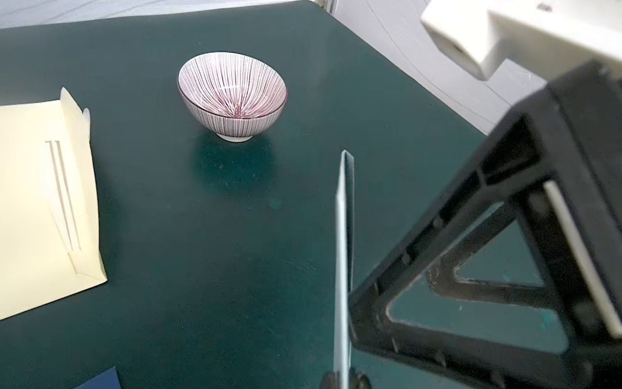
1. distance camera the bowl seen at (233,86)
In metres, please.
0.40 m.
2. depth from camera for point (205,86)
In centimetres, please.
38 cm.
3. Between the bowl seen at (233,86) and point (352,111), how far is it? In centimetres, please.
17 cm.
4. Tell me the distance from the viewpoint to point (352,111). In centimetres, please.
48 cm.
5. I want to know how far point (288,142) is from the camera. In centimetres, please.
41 cm.
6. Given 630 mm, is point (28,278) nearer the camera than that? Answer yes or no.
Yes.
